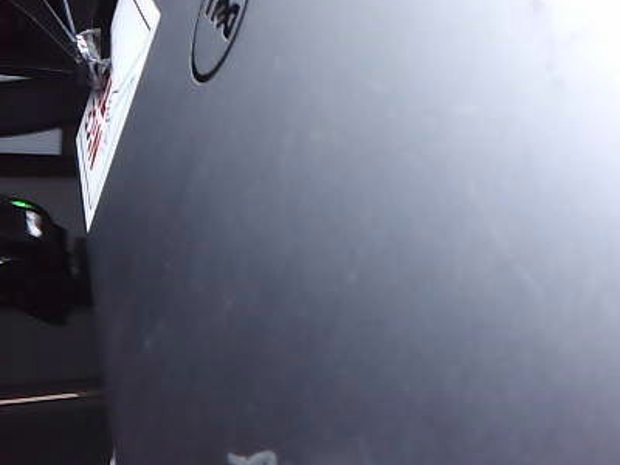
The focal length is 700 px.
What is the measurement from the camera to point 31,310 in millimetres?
500

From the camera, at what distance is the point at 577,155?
8.1 centimetres

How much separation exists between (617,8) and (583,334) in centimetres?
3.6

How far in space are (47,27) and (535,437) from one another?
0.290m

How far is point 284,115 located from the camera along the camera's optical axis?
150mm

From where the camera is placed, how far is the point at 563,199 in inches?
3.23

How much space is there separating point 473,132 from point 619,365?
0.037 metres

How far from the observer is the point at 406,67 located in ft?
0.369

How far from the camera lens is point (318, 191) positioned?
0.434 feet

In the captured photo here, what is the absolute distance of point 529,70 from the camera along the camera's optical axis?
3.51 inches

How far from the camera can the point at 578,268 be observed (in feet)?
0.259

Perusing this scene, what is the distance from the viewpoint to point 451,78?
4.02 inches

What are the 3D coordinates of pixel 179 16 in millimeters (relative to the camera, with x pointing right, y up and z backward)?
(-44, 73, -233)

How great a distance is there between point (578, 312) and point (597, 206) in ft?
0.038

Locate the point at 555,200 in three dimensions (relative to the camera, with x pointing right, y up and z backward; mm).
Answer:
(29, 4, -83)

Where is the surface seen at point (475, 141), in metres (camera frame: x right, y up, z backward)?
(0.022, 0.012, -0.096)

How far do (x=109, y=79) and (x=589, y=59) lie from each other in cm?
25.4
